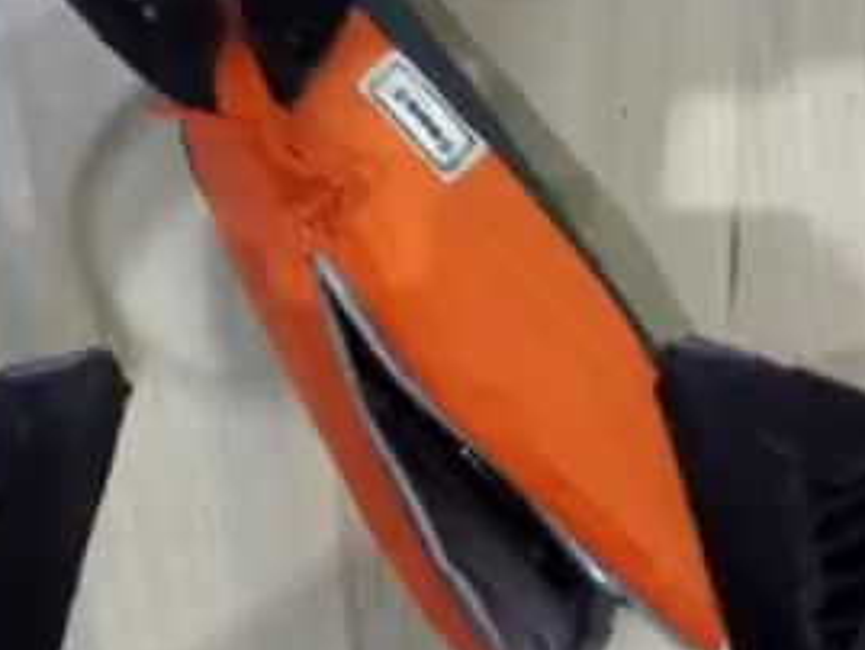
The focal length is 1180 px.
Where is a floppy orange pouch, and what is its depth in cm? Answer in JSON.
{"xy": [445, 313], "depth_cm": 29.3}
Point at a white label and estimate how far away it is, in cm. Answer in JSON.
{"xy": [403, 91], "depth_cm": 31.6}
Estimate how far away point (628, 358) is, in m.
0.32
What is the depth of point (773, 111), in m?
0.36
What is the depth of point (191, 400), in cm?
40.5
